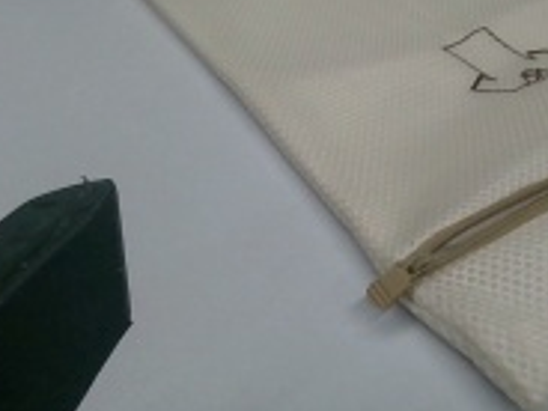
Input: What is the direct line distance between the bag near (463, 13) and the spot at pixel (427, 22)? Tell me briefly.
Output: Close to 27mm.
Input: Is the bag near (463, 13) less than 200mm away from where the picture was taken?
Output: No.
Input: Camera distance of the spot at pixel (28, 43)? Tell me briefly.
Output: 386mm, roughly.
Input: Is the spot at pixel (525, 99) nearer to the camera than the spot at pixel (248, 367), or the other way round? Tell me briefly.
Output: The closer one is the spot at pixel (248, 367).
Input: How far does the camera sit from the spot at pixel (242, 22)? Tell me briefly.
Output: 383mm, roughly.
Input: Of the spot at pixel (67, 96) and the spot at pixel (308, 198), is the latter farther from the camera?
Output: No.
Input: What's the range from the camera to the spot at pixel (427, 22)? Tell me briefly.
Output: Approximately 380mm.
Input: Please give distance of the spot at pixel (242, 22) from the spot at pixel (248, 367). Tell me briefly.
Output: They're about 225mm apart.
